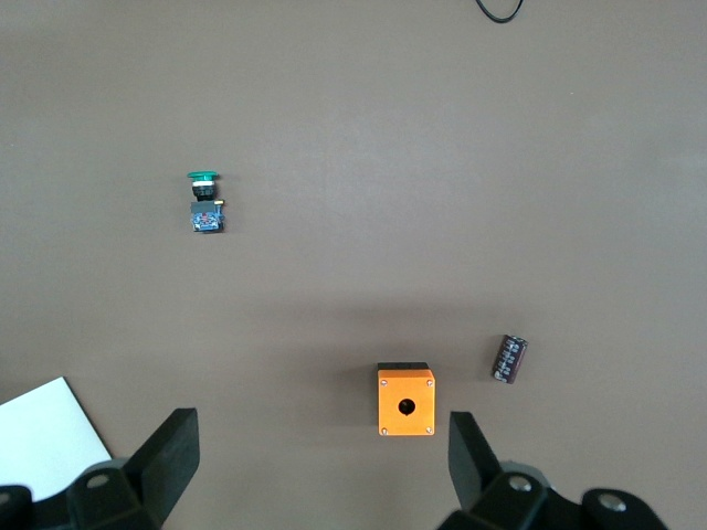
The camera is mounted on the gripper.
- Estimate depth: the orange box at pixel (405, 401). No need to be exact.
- 22 inches.
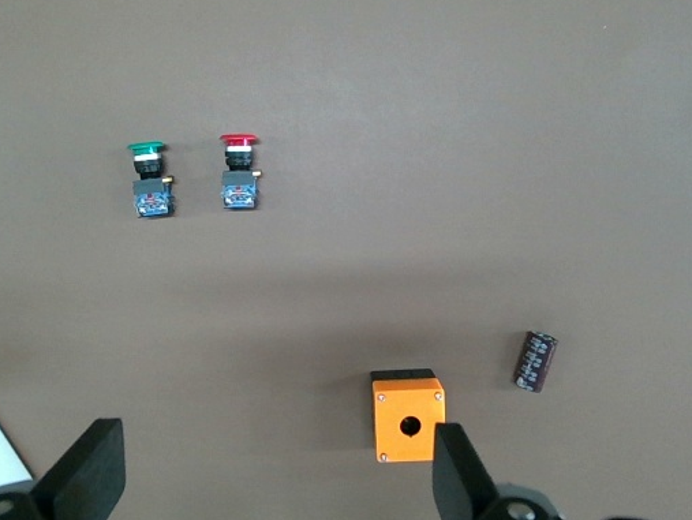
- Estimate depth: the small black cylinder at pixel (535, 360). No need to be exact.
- 23 inches.
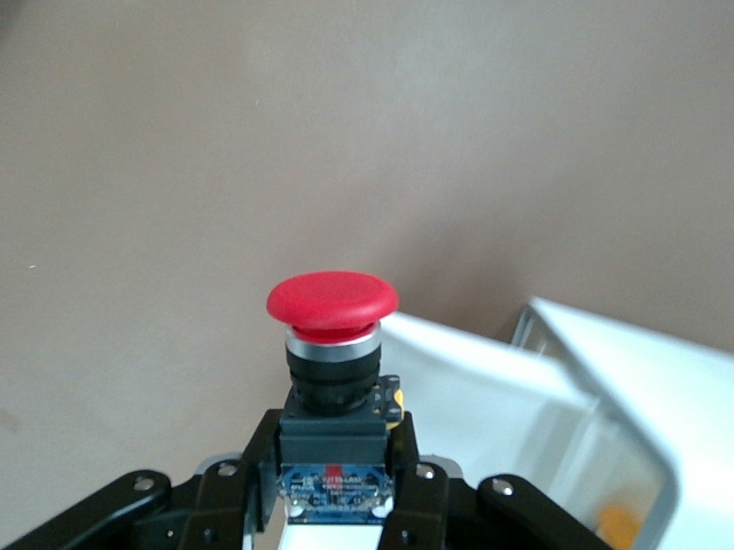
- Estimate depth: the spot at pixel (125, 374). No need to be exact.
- 21 inches.
